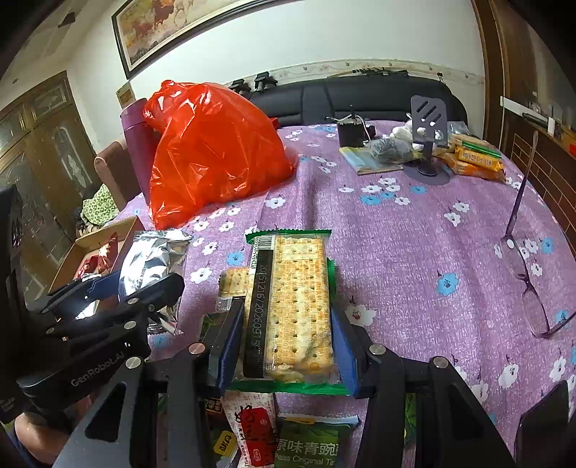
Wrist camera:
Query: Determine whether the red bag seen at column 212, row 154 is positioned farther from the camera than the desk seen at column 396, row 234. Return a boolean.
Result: True
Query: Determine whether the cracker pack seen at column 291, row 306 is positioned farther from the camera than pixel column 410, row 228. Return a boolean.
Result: False
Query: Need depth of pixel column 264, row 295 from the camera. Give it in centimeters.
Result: 11.7 centimeters
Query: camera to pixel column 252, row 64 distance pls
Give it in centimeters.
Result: 121.3 centimeters
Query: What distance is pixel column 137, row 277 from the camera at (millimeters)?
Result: 140 millimeters
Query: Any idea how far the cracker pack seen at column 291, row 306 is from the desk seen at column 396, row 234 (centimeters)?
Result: 15.8 centimeters
